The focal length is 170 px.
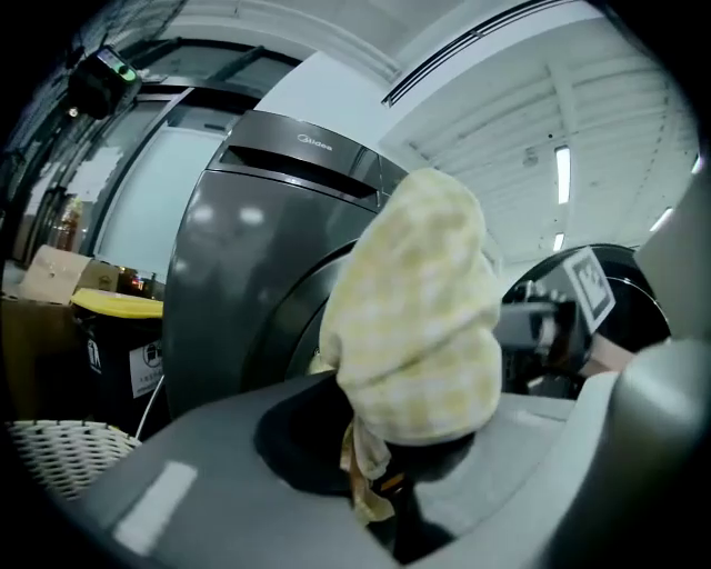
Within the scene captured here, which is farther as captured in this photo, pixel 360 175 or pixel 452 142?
pixel 452 142

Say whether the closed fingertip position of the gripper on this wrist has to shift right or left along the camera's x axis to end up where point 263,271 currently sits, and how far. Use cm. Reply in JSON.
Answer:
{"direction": "left", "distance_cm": 8.6}

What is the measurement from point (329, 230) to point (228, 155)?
13.8 centimetres

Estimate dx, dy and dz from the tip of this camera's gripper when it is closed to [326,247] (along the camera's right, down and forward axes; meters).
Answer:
(-0.039, -0.092, 0.049)

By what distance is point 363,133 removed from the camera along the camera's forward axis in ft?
4.328

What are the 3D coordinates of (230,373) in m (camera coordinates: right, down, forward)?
(-0.101, 0.069, 0.106)

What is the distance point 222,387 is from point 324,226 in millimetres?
173

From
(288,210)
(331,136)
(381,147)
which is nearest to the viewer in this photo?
(288,210)

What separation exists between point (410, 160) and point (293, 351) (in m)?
2.310

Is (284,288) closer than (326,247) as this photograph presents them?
Yes

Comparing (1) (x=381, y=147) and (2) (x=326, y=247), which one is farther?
(1) (x=381, y=147)

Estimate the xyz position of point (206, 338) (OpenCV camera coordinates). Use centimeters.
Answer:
(-11.7, 4.0, 10.0)

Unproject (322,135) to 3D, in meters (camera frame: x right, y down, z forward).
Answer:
(-0.047, -0.204, 0.176)

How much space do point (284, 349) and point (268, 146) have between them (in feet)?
0.697

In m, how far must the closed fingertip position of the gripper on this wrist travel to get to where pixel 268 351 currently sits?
0.086

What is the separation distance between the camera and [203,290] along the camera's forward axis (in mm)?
104

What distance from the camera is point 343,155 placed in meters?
0.186

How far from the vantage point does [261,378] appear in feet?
0.398

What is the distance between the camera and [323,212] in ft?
0.527

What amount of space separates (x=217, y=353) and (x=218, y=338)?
0.041 ft

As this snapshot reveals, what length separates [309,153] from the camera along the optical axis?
161 mm

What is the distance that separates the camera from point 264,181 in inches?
5.24

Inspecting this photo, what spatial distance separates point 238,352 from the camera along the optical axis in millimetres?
111

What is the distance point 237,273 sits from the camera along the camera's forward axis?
4.64 inches

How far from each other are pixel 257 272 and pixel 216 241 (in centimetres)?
4.4

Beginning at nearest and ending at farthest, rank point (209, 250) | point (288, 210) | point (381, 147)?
point (209, 250) → point (288, 210) → point (381, 147)
